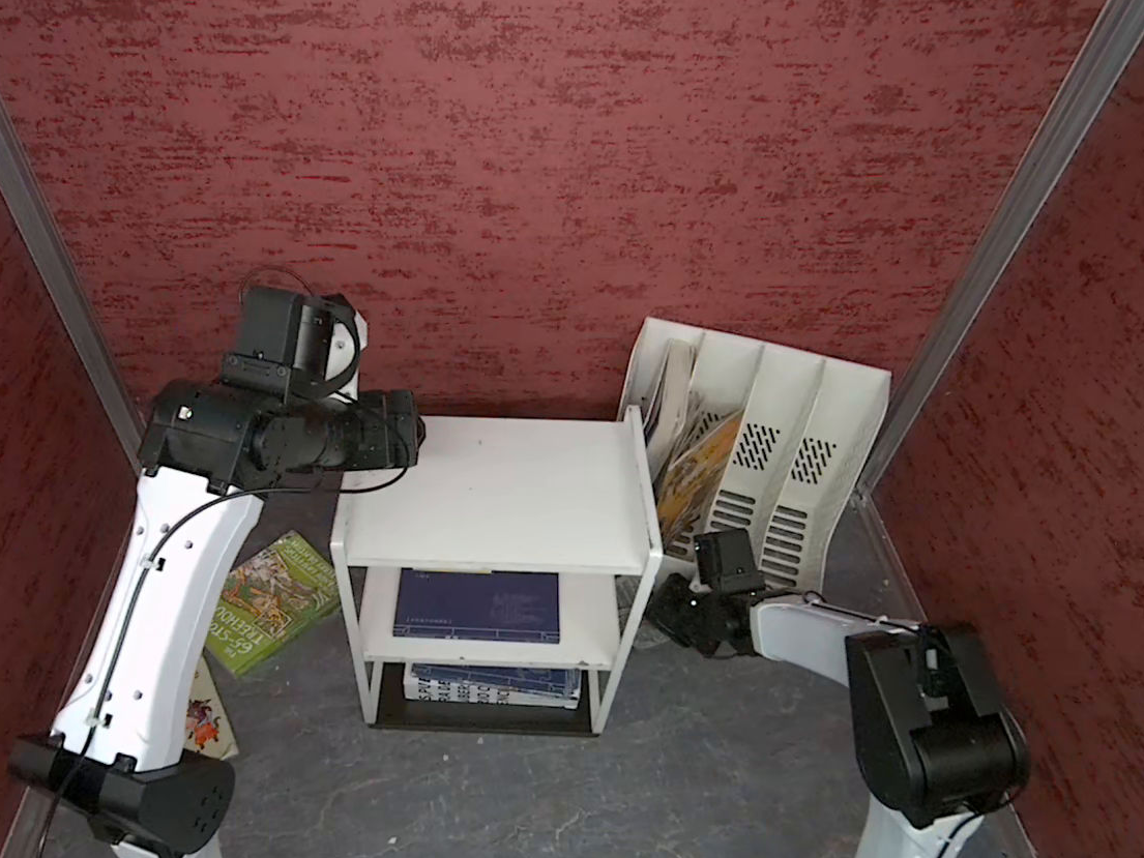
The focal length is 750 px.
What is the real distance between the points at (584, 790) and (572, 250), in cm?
67.9
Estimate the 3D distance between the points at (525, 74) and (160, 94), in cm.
40.2
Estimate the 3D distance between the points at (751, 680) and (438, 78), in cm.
82.1
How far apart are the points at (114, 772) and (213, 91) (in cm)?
74.6
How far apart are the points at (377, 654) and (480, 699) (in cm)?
19.0
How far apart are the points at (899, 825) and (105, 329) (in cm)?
110.3
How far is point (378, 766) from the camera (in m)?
0.915
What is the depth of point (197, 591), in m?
0.461
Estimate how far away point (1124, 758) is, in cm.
77.6
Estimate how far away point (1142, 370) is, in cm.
76.2
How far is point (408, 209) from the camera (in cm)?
92.9
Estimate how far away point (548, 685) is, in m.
0.911
